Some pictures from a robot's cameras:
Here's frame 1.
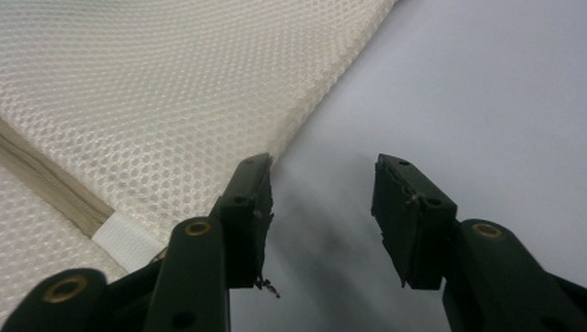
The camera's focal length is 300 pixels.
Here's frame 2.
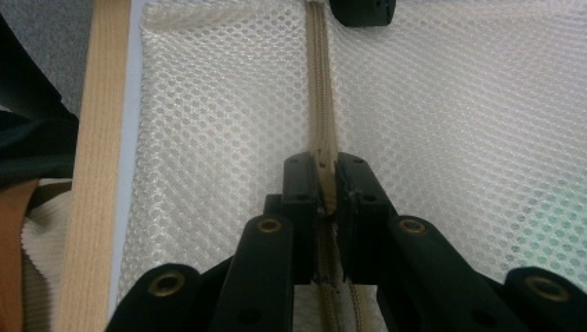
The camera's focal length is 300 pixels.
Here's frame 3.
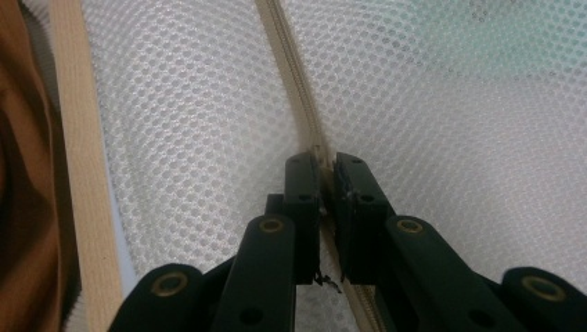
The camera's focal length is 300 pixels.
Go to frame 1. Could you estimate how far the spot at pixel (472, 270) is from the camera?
2.3 in
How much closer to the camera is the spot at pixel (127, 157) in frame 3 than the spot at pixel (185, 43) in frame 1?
1.9 in
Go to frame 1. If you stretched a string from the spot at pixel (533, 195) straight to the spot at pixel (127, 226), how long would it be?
6.2 in
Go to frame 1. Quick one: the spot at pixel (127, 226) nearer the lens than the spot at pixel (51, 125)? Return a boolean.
true
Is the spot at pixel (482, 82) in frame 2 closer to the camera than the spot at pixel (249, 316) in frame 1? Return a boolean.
false
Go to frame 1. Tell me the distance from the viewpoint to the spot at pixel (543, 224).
4.6 in
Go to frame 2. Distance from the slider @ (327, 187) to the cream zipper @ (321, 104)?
1.6 in
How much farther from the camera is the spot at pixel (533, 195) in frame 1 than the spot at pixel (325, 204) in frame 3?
1.0 in
